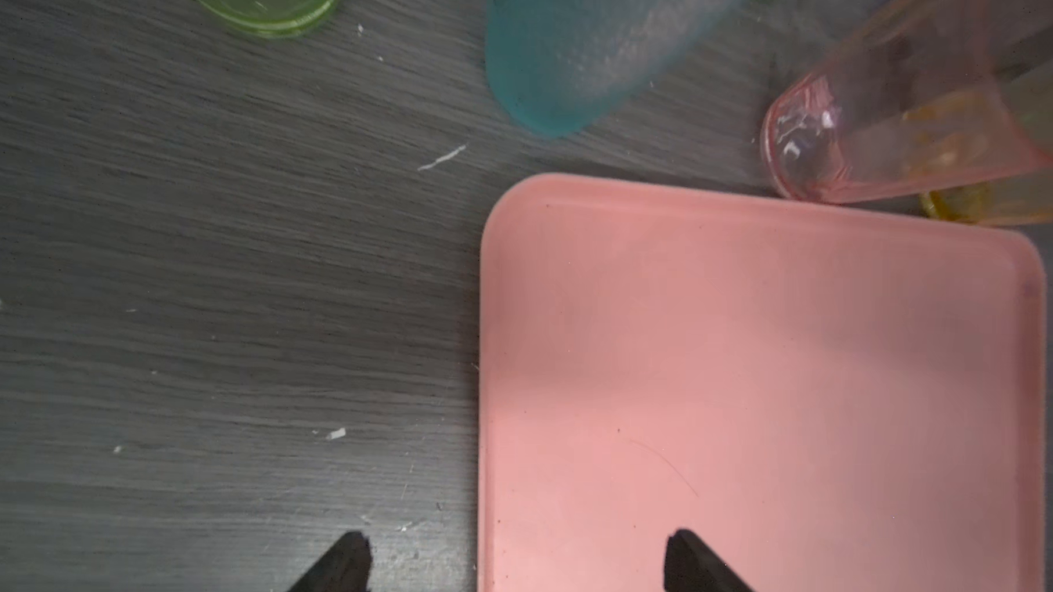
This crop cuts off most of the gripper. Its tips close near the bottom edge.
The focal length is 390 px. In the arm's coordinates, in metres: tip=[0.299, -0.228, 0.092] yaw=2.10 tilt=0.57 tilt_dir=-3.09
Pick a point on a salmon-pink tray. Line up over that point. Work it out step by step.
Salmon-pink tray: at (761, 372)
Where the gripper would land: (457, 463)
Gap right in the image ≈ 0.164 m
Gap up in the image ≈ 0.034 m
Image right, in the arm's axes = (cos(yaw), sin(yaw)) = (cos(2.10), sin(2.10)) = (-0.505, 0.863)
Image up, in the arm's axes = (-sin(yaw), cos(yaw)) = (-0.863, -0.505)
Move = gap right * image right + gap up * image up = 0.164 * (-0.505, 0.863) + 0.034 * (-0.863, -0.505) = (-0.112, 0.124) m
Goal = tip + move = (0.299, -0.228) + (-0.112, 0.124) = (0.187, -0.104) m
Length of the move = sqrt((-0.112)^2 + 0.124^2) = 0.167 m
Lined up before the move (within 0.02 m)? 0.167 >= 0.02, so no
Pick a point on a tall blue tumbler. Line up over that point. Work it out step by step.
Tall blue tumbler: at (571, 53)
Where the gripper would land: (457, 463)
Gap right in the image ≈ 0.024 m
Gap up in the image ≈ 0.131 m
Image right, in the arm's axes = (cos(yaw), sin(yaw)) = (cos(2.10), sin(2.10)) = (-0.505, 0.863)
Image up, in the arm's axes = (-sin(yaw), cos(yaw)) = (-0.863, -0.505)
Move = gap right * image right + gap up * image up = 0.024 * (-0.505, 0.863) + 0.131 * (-0.863, -0.505) = (-0.125, -0.045) m
Goal = tip + move = (0.299, -0.228) + (-0.125, -0.045) = (0.174, -0.273) m
Length of the move = sqrt((-0.125)^2 + (-0.045)^2) = 0.133 m
Lined up before the move (within 0.02 m)? 0.133 >= 0.02, so no
